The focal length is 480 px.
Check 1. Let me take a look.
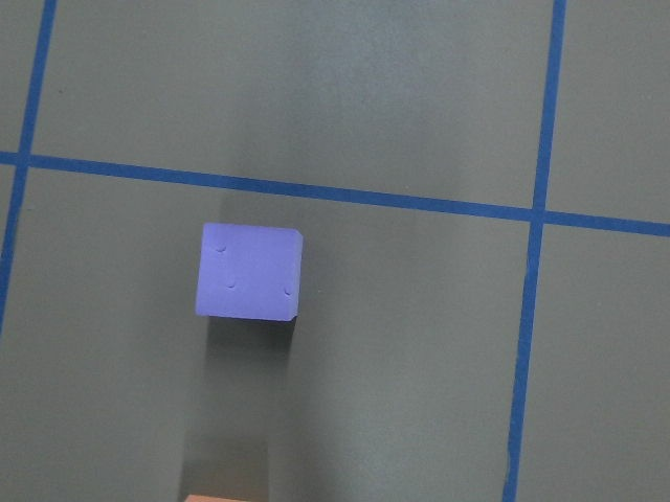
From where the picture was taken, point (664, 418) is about 368 millimeters away.
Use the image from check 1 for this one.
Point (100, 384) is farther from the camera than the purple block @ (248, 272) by 57 millimeters.
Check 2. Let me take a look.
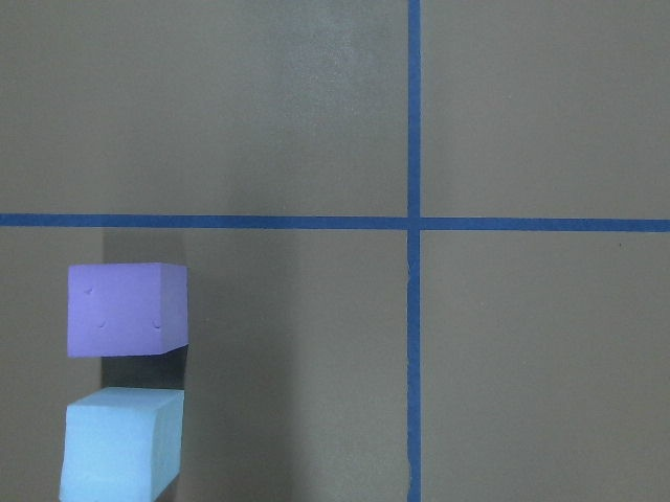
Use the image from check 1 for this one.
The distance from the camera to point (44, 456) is 362 millimeters.
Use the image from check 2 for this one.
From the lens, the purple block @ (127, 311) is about 317 millimeters away.
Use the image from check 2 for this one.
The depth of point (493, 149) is 391 millimeters.
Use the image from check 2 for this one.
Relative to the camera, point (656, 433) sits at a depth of 375 millimeters.
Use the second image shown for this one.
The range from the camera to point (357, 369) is 376 millimeters.
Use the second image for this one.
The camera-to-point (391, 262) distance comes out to 383 millimeters.
